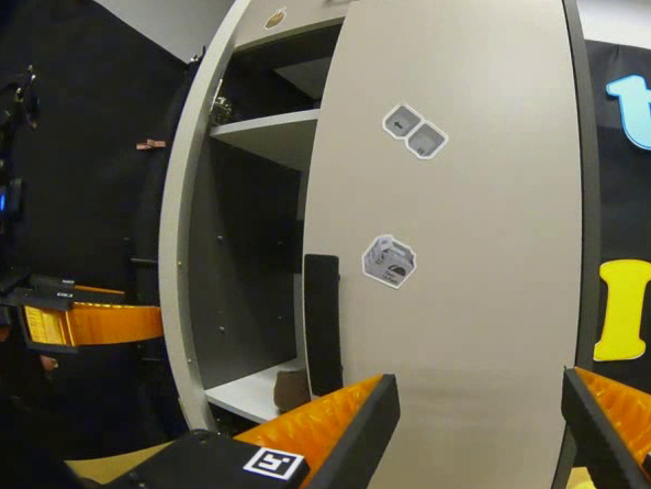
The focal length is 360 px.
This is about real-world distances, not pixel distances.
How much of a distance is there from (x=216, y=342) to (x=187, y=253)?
0.166 meters

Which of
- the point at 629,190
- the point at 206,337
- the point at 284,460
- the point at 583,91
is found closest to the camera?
the point at 284,460

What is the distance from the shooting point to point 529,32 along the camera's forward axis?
239 millimetres

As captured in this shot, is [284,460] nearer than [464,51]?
Yes

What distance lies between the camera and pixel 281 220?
70.1cm

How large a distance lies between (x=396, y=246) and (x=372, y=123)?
126 mm

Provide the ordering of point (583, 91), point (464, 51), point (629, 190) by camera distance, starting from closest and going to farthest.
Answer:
point (583, 91) < point (464, 51) < point (629, 190)

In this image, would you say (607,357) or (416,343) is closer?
(416,343)

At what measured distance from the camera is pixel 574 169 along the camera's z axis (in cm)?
22.5

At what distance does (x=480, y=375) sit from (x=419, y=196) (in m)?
0.179

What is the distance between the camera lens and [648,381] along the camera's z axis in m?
0.571

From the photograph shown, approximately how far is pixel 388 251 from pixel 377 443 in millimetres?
193

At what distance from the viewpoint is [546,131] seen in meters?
0.235

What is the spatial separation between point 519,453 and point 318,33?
2.106ft

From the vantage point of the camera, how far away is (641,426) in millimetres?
61

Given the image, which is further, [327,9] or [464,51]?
[327,9]

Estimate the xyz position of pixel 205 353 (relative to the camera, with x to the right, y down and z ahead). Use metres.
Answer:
(-0.208, 0.189, 0.518)

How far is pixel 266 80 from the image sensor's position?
599 millimetres

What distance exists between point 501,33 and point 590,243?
0.246 meters

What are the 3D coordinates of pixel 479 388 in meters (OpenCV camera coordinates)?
(0.117, 0.142, 0.255)

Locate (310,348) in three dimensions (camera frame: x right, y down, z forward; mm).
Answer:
(-19, 101, 297)

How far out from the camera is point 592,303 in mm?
217

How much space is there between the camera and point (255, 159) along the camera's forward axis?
2.042 ft
